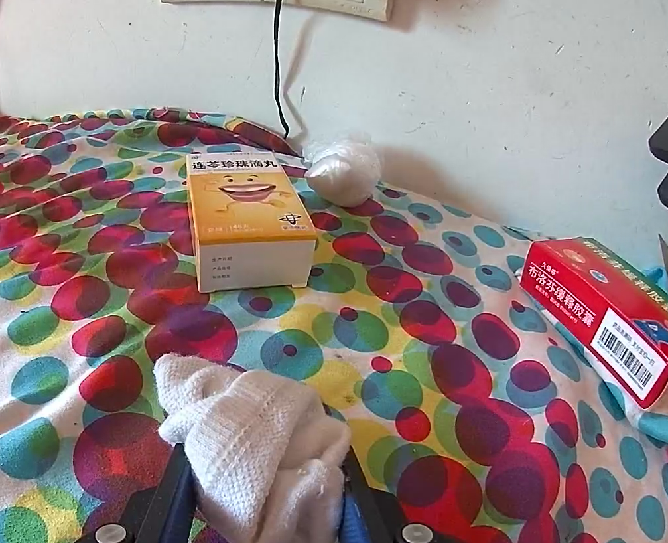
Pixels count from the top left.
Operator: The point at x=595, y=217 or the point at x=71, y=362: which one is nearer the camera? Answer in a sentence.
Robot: Between the point at x=71, y=362 and the point at x=595, y=217, the nearer to the camera turns out to be the point at x=71, y=362.
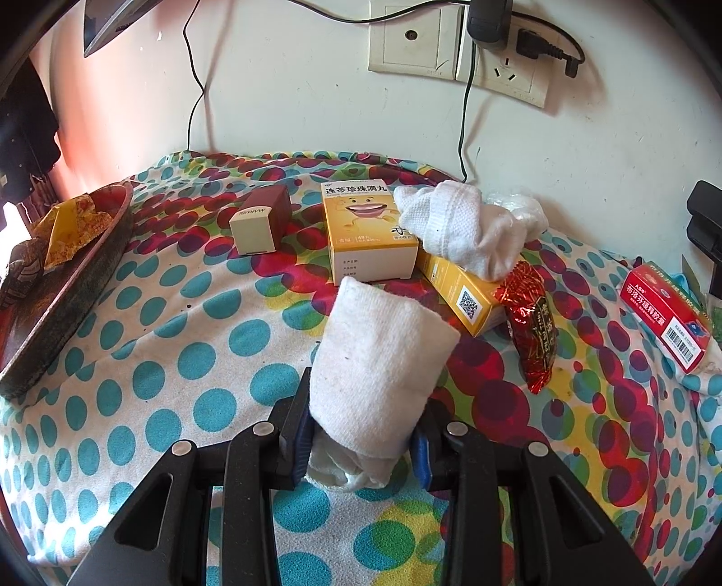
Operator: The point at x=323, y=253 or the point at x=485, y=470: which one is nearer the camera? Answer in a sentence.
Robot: Between the point at x=485, y=470 and the point at x=323, y=253, the nearer to the camera turns out to be the point at x=485, y=470.
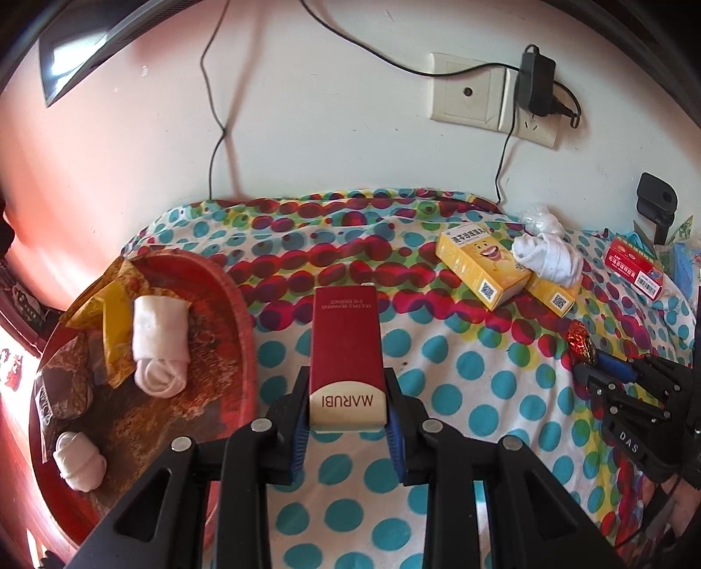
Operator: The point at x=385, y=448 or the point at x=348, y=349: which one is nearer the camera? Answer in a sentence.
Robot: Between the point at x=348, y=349 and the point at x=385, y=448, the nearer to the camera turns out to be the point at x=348, y=349.
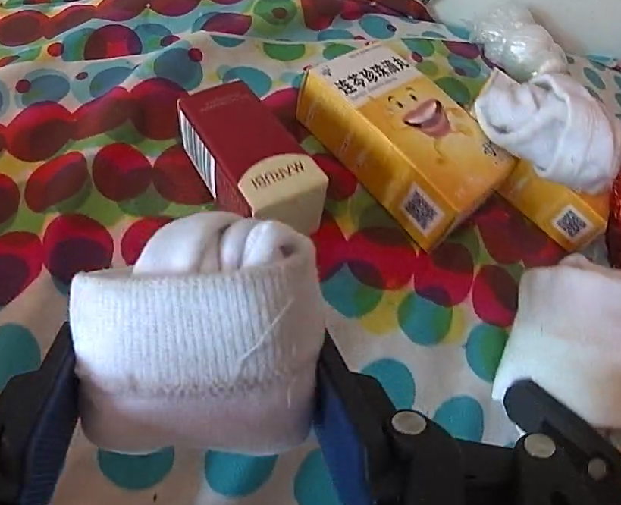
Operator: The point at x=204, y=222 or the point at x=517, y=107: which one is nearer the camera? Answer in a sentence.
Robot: Between the point at x=517, y=107 and the point at x=204, y=222, the nearer to the camera turns out to be the point at x=204, y=222.
